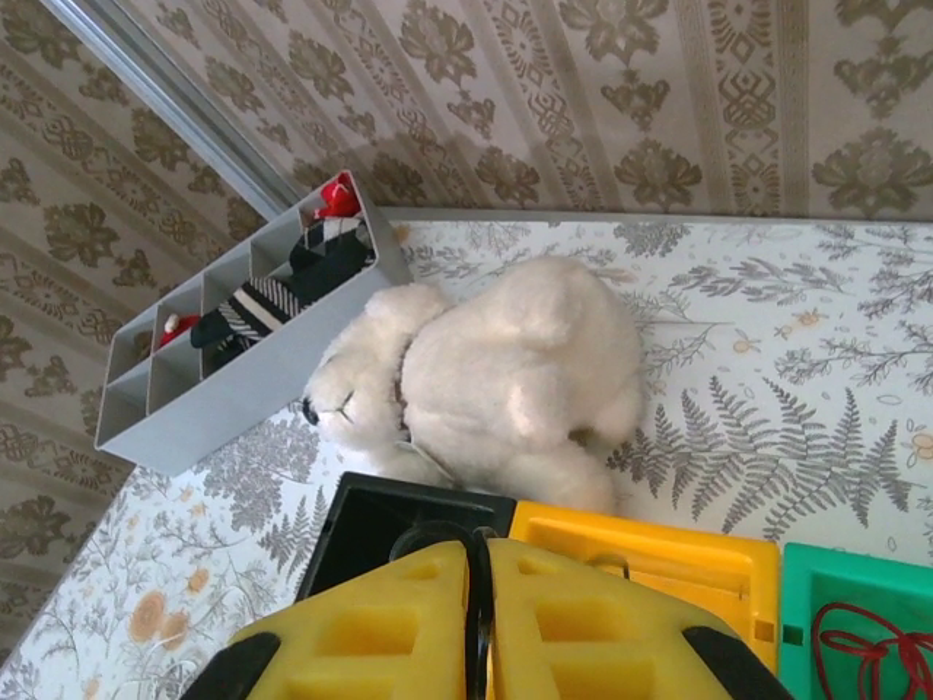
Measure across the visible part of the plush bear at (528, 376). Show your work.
Actual span ≈ 21.1 cm
Opposite edges: (332, 344), (642, 395)
Span in pixels = √((642 - 332)² + (395 - 344)²) = 314 px
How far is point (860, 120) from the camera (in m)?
0.332
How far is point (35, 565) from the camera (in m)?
0.602
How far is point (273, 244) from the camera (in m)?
0.568
